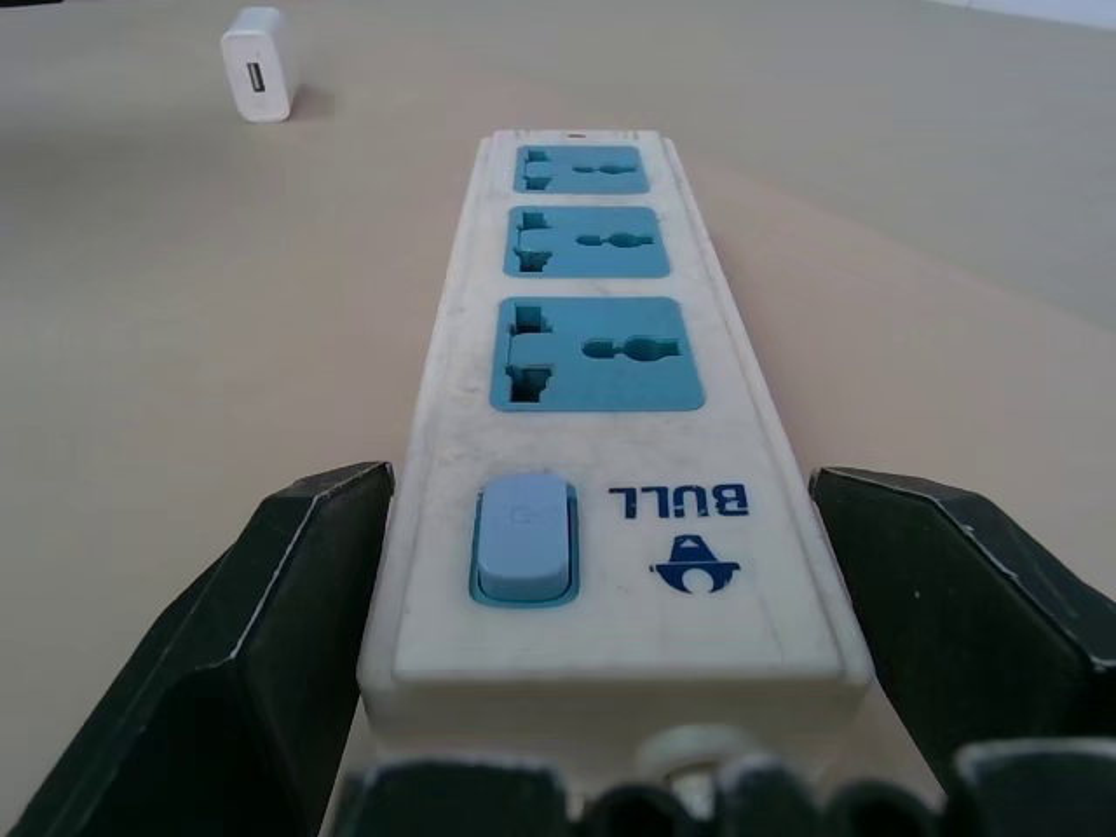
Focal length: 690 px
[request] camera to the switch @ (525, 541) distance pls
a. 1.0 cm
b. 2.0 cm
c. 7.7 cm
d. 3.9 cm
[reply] c
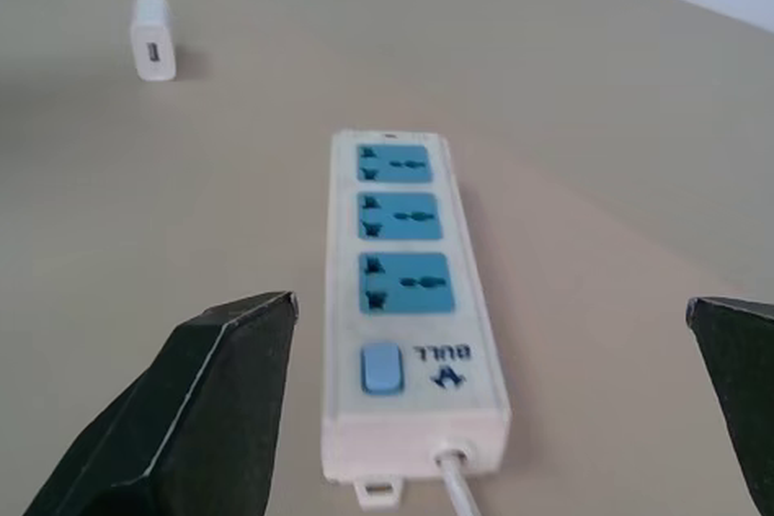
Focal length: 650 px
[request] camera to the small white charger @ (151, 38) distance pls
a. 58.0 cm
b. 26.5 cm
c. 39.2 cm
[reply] c
